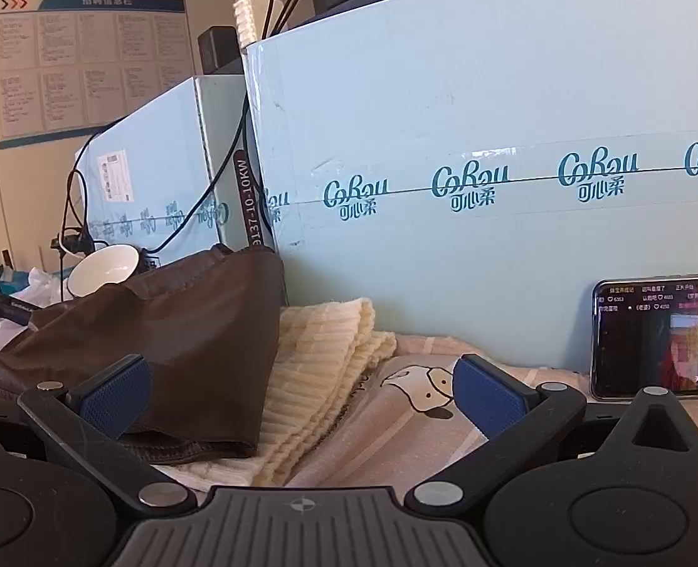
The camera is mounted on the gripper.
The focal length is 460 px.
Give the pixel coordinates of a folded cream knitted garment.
(328, 362)
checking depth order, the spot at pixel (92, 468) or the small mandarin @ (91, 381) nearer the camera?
Not in view.
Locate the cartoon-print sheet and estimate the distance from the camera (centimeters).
(440, 431), 25.3cm
